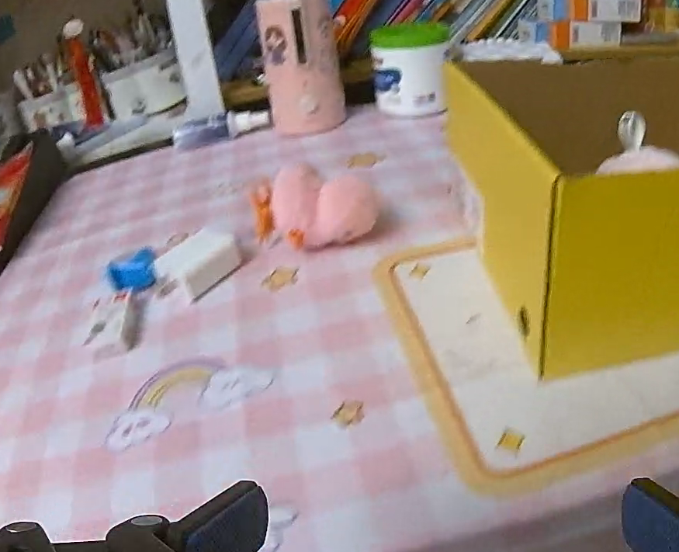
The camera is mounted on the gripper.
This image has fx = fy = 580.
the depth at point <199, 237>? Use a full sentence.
From the viewpoint of this photo, point <199, 237> is 43.6 cm away.
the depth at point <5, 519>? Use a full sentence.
From the viewpoint of this photo, point <5, 519> is 27.4 cm away.
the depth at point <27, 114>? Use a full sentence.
From the viewpoint of this photo, point <27, 114> is 83.3 cm away.
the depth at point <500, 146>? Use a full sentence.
From the viewpoint of this photo, point <500, 146> is 29.8 cm away.
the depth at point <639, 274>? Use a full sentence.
From the viewpoint of this photo, point <639, 274> is 25.4 cm away.
